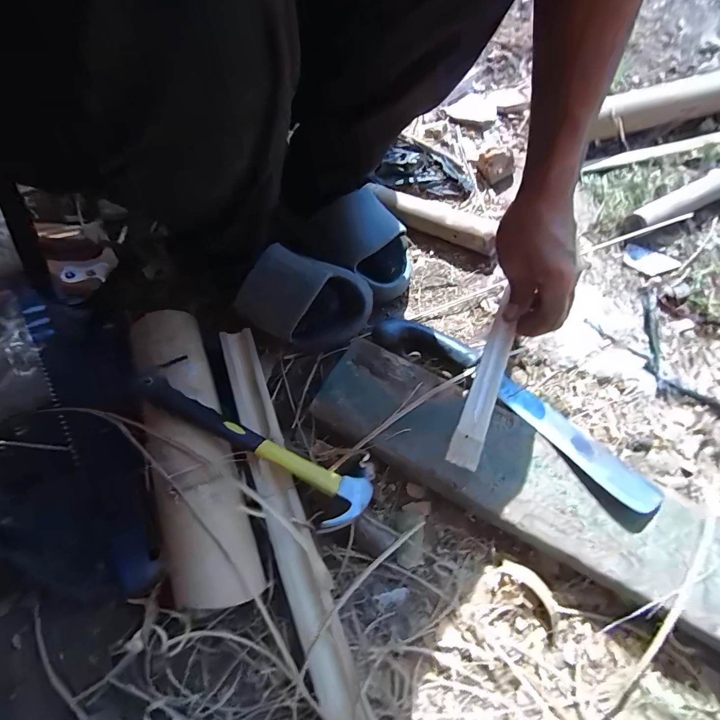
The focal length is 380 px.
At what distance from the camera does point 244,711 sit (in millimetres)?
342

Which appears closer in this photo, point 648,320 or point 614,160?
point 648,320

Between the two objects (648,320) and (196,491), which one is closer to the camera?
(196,491)

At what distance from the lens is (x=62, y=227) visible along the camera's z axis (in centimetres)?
55.7

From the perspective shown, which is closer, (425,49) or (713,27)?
(425,49)

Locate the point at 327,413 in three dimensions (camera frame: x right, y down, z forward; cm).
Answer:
(-3.7, 6.1, 42.7)

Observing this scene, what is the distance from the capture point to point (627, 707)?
0.363 m

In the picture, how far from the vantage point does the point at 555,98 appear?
292 millimetres

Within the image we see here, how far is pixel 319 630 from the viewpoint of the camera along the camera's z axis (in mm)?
350

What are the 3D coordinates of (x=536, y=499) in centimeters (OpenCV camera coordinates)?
(18.0, 14.2, 38.5)

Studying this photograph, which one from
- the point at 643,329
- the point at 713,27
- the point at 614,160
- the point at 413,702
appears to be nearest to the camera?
the point at 413,702

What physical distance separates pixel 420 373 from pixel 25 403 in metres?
0.468

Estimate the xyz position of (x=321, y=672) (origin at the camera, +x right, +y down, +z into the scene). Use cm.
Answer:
(-3.4, 27.9, 33.7)

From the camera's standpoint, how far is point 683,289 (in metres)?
0.548

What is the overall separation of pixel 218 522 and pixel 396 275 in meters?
0.366

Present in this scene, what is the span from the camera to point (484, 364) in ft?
1.211

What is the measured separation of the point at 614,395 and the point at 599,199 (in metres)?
0.324

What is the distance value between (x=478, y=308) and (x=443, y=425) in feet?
0.658

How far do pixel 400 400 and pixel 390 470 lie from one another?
0.090 metres

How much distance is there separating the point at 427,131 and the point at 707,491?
661 millimetres

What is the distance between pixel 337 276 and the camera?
475 mm

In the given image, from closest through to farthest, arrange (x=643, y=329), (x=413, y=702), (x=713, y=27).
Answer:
(x=413, y=702), (x=643, y=329), (x=713, y=27)

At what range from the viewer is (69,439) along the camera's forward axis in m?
0.423
